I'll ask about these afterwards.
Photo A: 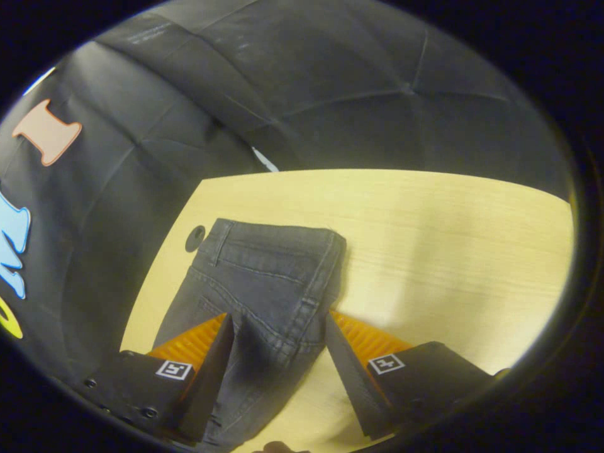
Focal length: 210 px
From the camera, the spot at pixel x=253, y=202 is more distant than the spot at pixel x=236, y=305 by twelve centimetres.
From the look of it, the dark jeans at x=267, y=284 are sixteen centimetres from the camera.
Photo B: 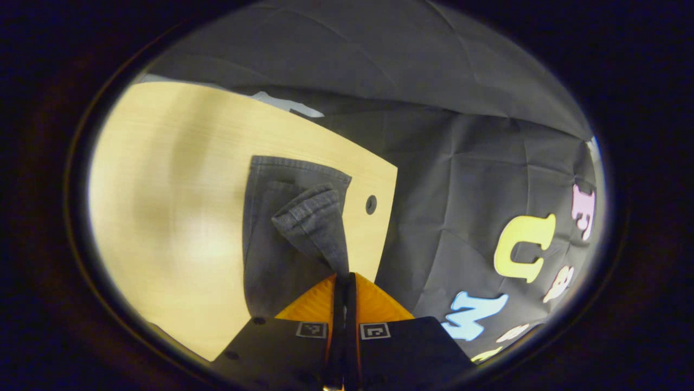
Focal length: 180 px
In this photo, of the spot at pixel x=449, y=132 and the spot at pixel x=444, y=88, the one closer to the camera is the spot at pixel x=444, y=88.
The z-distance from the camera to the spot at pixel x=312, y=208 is seventeen centimetres.
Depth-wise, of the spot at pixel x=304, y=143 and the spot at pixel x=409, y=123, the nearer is the spot at pixel x=304, y=143.
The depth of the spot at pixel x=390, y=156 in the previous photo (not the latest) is forty-four centimetres.
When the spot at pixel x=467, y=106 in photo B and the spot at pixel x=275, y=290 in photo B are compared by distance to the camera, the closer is the spot at pixel x=275, y=290 in photo B.
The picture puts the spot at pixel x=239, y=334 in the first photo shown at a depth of fourteen centimetres.
